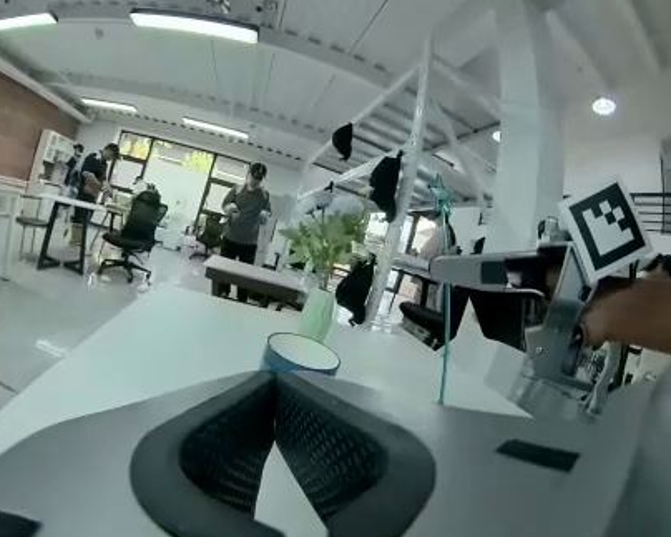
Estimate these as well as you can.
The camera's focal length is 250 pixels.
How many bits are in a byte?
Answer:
Eight bits
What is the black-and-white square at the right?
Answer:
A printed fiducial marker
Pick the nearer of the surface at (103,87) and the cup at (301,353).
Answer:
the cup at (301,353)
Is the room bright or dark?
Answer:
Bright
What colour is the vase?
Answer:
The vase is pale green.
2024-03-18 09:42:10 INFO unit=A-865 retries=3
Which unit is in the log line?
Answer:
A-865
